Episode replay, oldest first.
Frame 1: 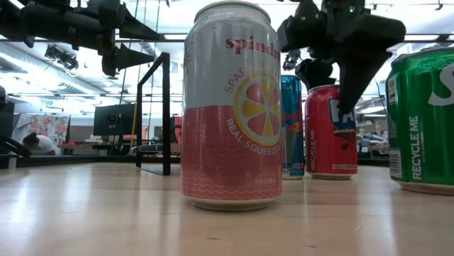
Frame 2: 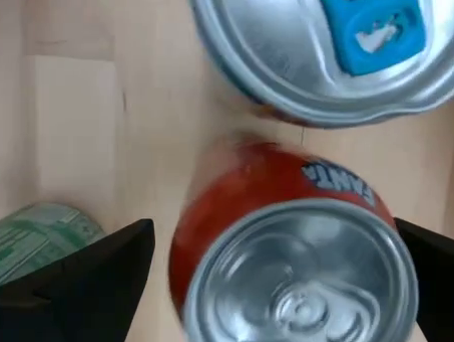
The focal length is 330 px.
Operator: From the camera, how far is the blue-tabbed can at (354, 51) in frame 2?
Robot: The camera is 7.0cm from the blue-tabbed can at (354, 51) in frame 2.
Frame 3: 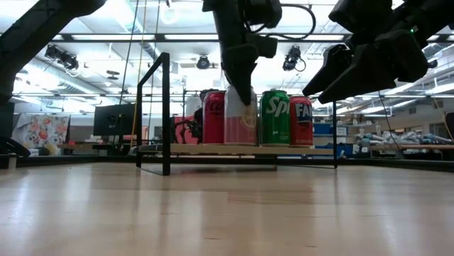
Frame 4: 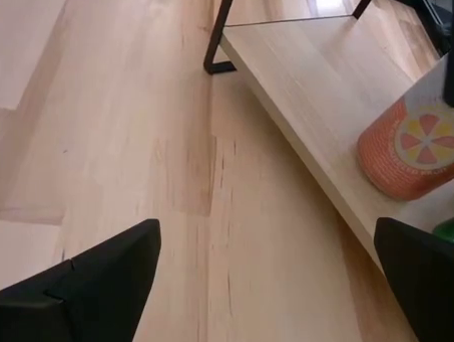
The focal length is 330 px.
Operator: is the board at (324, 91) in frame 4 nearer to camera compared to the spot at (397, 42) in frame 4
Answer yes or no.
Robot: Yes.
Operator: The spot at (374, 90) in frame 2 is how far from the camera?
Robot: About 7.3cm.
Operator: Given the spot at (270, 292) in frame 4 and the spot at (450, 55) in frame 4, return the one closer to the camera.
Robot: The spot at (450, 55) in frame 4 is in front.
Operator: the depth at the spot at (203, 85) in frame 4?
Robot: Its depth is about 30.1cm.
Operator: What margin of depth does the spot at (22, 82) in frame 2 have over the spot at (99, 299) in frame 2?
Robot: About 9.9cm.
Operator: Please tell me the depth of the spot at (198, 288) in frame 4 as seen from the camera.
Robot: Roughly 20.5cm.
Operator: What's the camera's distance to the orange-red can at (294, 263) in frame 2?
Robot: Its depth is about 6.9cm.
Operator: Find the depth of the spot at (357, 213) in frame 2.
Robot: I'd say 6.6cm.
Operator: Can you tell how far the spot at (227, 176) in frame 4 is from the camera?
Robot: Looks like 25.7cm.
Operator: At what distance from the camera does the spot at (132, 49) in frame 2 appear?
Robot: I'd estimate 17.3cm.
